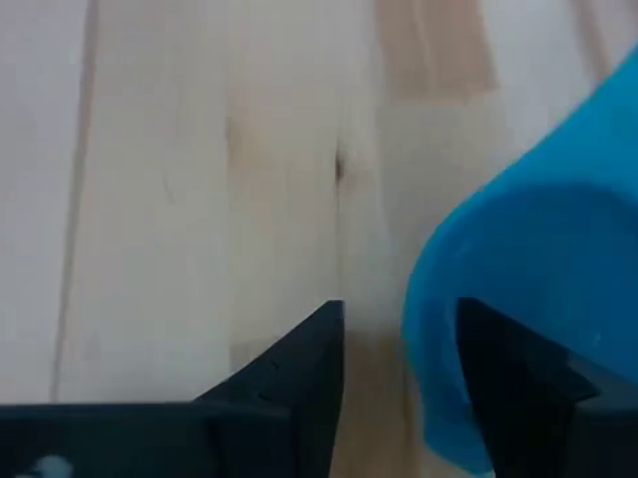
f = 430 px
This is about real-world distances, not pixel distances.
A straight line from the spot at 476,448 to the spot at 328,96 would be 12 centimeters long.
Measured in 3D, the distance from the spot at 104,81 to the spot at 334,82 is 8 centimeters.
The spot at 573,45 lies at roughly 16 centimeters from the camera.
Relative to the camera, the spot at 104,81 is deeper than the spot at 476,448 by 4 centimeters.
